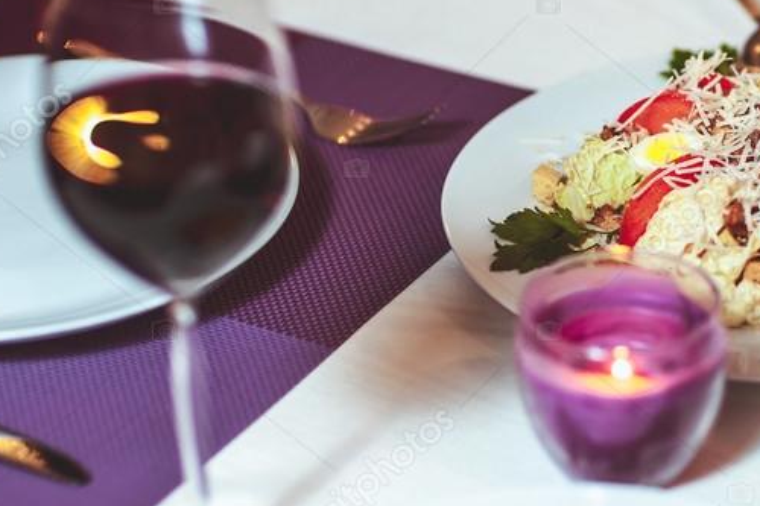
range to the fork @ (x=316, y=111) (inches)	43.8
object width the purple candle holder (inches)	3.0
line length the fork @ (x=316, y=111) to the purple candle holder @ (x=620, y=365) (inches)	12.3
